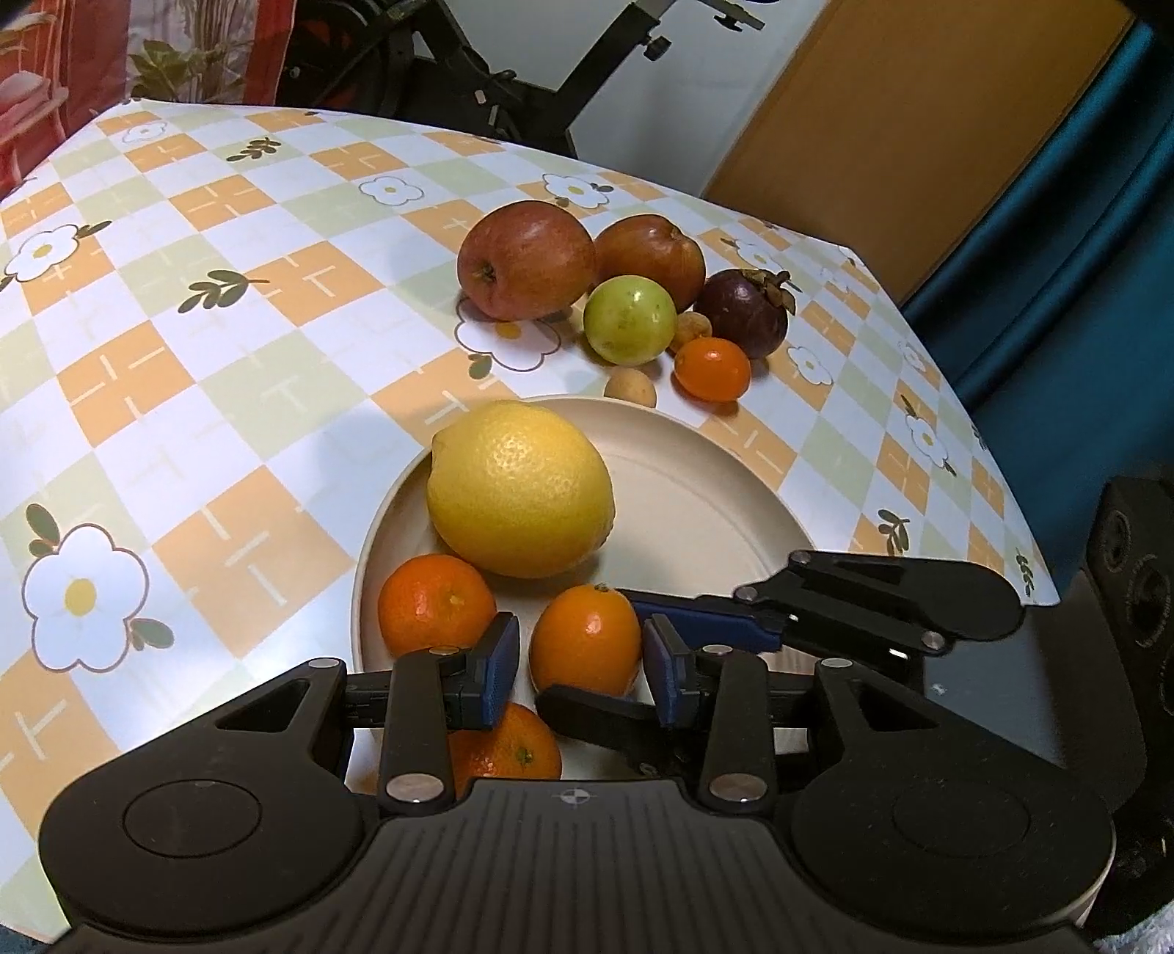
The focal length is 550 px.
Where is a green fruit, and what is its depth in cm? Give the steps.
Location: (629, 320)
Opposite edges: (596, 287), (661, 352)
Size in the image = sqrt((661 - 596)^2 + (352 - 287)^2) = 92 px
Physical size ≈ 4.5 cm
Depth = focal length * physical size / size in the image = 550 * 4.5 / 92 = 26.9 cm
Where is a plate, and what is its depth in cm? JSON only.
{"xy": [734, 470], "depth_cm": 23.6}
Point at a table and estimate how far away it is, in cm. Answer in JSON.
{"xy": [221, 331], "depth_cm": 20.1}
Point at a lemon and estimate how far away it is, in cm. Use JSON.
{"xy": [522, 489], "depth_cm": 15.8}
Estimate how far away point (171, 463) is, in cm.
16.4
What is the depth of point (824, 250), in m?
0.555
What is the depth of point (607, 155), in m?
1.107
